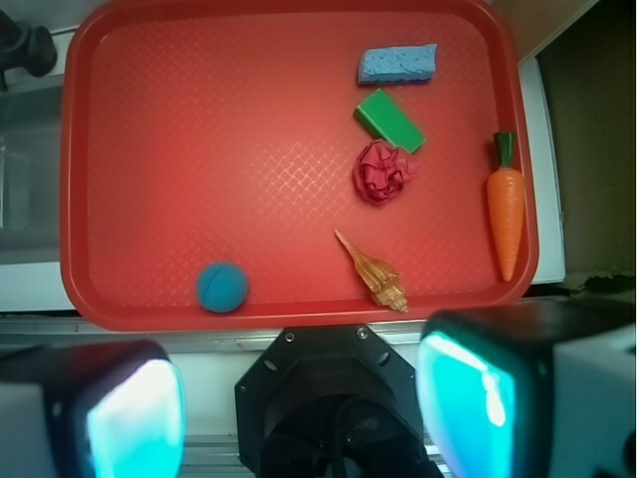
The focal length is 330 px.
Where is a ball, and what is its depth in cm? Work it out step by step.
Pixel: (222, 287)
Edges: (196, 287), (248, 287)
Apparent span = 248 - 196 = 52 px
Actual span: about 4.0 cm
Depth = focal length * actual span / apparent span = 330 * 4.0 / 52 = 25.4 cm
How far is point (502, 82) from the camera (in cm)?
28.5
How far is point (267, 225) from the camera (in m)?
0.285
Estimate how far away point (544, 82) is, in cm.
29.6
